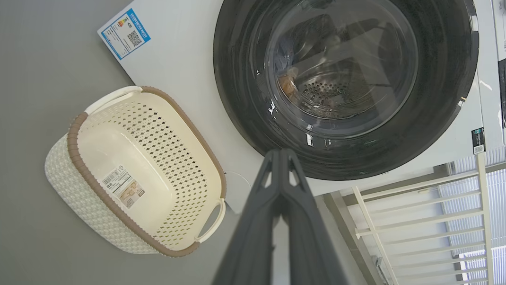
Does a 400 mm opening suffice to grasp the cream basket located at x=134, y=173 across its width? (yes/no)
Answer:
yes
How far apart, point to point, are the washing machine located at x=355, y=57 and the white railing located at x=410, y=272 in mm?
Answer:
1837 mm
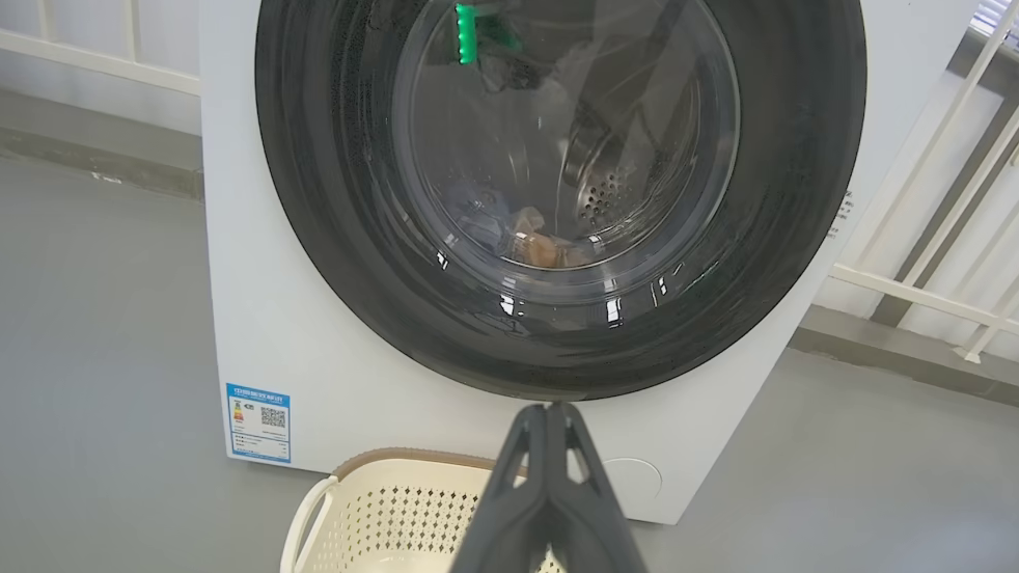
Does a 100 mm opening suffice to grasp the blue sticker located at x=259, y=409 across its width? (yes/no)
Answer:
yes
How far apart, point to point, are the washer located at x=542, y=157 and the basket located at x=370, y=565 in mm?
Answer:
443 mm
